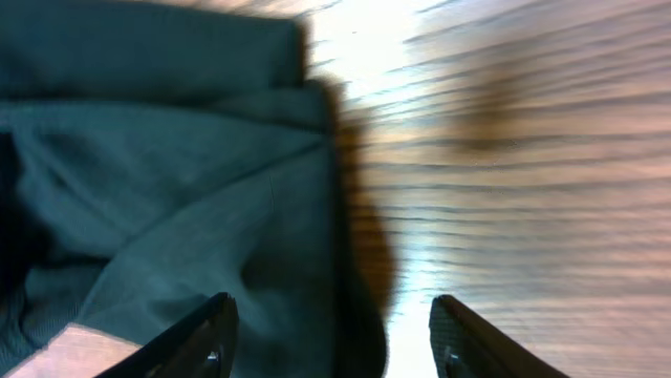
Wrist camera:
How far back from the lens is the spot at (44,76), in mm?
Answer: Roughly 150 mm
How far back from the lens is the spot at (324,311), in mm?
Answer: Roughly 136 mm
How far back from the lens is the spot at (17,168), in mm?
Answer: Roughly 157 mm
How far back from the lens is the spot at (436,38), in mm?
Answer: Roughly 114 mm
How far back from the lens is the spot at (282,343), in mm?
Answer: Roughly 141 mm
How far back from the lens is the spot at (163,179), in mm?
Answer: Roughly 138 mm
